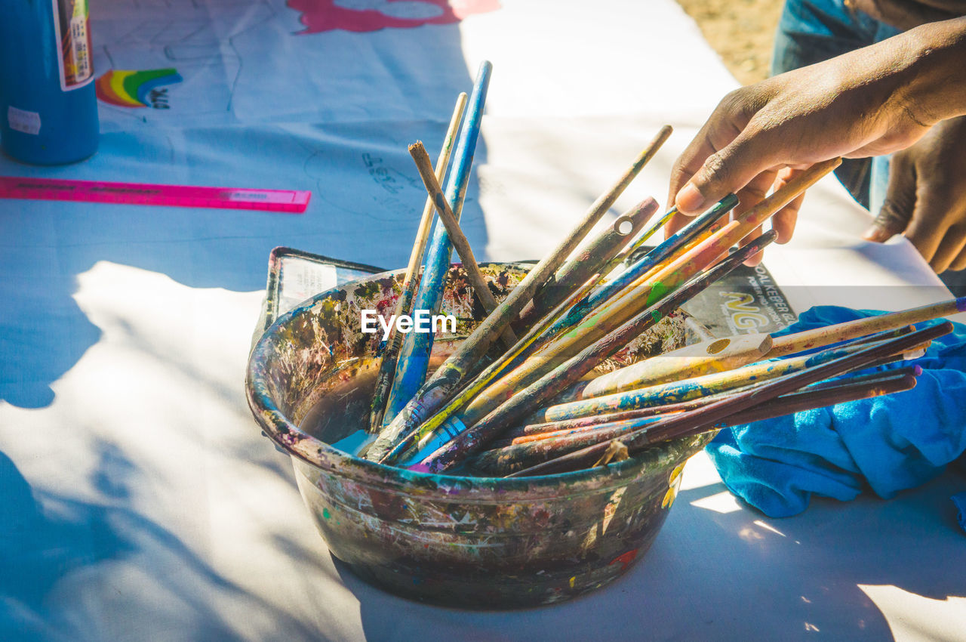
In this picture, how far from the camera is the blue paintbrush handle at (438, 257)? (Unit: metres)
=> 0.708
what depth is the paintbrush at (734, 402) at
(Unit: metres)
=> 0.536
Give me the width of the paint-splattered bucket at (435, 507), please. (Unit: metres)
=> 0.239
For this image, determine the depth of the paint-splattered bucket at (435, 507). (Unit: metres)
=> 0.561
